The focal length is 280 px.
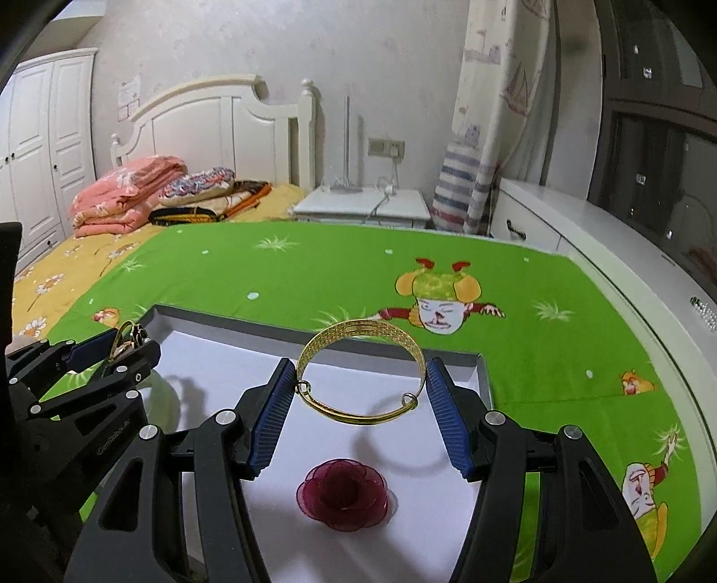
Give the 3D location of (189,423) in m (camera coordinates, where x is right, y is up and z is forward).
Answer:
(-0.122, -0.090, 0.154)

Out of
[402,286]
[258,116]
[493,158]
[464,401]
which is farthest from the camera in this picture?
[258,116]

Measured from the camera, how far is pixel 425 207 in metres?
1.077

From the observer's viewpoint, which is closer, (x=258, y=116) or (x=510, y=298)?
(x=510, y=298)

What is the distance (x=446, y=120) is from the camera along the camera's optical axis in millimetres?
1081

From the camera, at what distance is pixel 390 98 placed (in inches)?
41.41

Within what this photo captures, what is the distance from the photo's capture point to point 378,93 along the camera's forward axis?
3.416ft

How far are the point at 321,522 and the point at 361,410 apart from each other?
83 millimetres

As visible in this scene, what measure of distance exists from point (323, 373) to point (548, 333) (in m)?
0.230

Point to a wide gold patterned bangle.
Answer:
(358, 372)

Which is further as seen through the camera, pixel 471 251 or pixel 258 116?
pixel 258 116

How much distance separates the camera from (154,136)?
1137 mm

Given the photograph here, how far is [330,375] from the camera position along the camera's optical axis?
199mm

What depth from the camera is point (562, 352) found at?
0.715ft

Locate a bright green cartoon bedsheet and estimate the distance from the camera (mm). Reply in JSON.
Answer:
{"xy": [313, 268], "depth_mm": 332}

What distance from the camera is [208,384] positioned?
0.184 metres

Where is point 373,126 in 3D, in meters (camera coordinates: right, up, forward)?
(0.061, 0.808, 1.141)

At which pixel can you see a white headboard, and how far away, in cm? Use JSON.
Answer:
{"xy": [215, 117], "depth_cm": 110.1}

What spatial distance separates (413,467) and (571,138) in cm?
106.0

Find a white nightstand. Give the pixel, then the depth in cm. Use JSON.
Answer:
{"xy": [363, 206], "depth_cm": 103.2}

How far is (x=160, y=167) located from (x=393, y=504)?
166.0 cm
